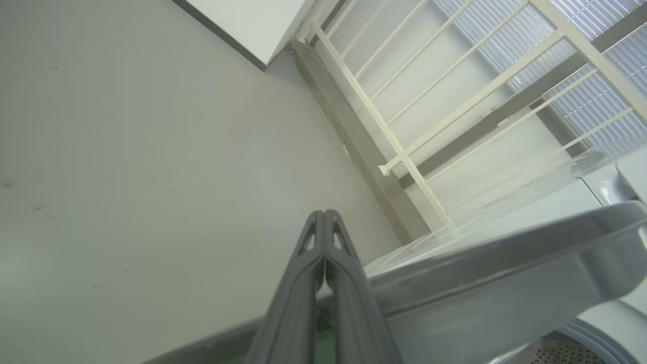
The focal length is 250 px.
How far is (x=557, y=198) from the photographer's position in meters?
0.328

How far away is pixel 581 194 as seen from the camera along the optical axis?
31.3 cm

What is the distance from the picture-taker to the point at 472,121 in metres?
1.028

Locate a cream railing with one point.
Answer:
(400, 153)
